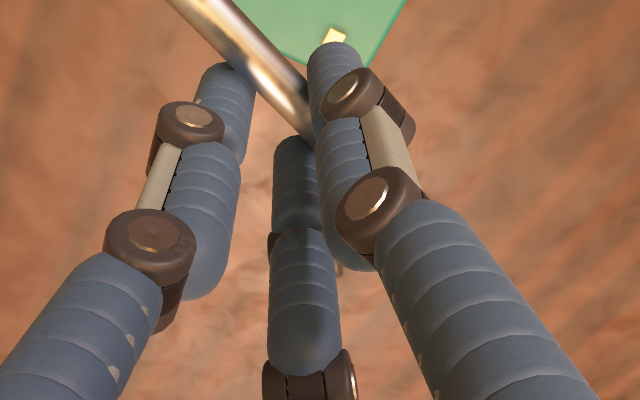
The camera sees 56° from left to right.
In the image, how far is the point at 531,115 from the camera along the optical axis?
37.5 centimetres

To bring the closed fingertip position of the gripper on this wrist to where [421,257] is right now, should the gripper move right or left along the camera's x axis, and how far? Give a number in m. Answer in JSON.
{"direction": "right", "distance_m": 0.023}

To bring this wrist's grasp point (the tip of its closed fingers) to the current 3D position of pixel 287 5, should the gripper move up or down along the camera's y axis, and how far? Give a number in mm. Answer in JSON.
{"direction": "up", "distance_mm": 83}

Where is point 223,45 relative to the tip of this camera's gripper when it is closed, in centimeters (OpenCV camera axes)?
(-1.5, -1.8, -1.3)

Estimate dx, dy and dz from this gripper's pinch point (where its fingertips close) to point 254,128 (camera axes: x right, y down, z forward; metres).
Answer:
(-0.032, -0.024, 0.207)

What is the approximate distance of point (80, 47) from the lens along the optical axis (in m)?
0.338

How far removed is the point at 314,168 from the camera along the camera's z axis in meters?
0.168

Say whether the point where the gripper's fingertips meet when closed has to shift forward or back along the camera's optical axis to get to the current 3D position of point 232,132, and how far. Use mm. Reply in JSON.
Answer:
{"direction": "back", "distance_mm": 27}

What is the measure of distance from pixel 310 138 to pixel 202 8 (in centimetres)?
4.6

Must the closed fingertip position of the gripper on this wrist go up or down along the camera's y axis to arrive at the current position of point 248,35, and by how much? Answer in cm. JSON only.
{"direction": "up", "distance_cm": 2.1}

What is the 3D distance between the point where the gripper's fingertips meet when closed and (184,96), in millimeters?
210

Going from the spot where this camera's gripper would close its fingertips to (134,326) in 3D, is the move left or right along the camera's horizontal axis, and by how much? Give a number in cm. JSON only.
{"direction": "left", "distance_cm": 1.8}

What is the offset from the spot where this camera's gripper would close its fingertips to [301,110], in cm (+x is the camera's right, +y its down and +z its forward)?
(0.4, -0.3, -0.2)

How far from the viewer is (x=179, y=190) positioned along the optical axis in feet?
0.374

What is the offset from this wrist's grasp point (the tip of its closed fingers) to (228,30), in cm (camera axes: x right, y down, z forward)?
(-1.4, -2.2, -1.6)

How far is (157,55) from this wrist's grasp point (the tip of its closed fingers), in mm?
206

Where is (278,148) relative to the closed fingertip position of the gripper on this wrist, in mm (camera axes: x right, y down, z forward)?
(-3, 6, 14)

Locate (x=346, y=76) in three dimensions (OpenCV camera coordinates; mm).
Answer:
(6, -27, 133)
